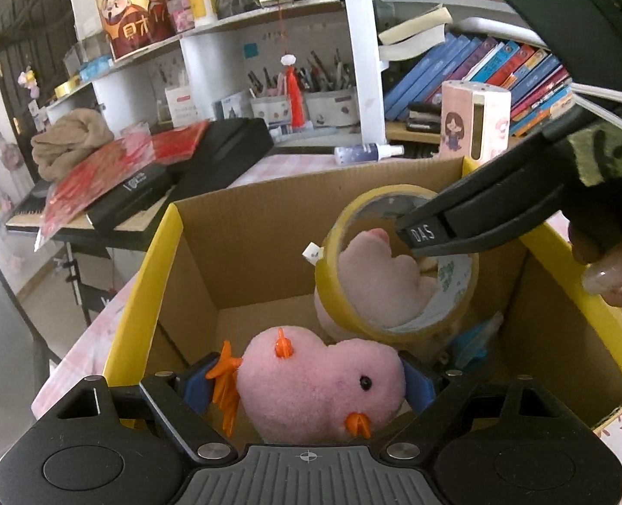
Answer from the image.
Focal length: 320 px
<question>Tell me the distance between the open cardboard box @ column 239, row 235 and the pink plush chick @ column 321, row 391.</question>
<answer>Best guess: 16.5 cm.</answer>
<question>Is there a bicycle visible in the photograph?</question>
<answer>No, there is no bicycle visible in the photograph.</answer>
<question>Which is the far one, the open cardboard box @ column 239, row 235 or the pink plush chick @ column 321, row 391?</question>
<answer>The more distant is the open cardboard box.</answer>
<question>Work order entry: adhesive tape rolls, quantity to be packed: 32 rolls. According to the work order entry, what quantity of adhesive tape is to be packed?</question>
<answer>32 rolls</answer>
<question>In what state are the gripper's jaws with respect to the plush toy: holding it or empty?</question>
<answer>Holding the plush toy</answer>
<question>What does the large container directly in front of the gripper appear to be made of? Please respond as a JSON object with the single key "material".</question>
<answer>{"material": "cardboard"}</answer>
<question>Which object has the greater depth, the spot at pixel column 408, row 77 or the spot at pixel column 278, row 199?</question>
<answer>Looks like the spot at pixel column 408, row 77.</answer>
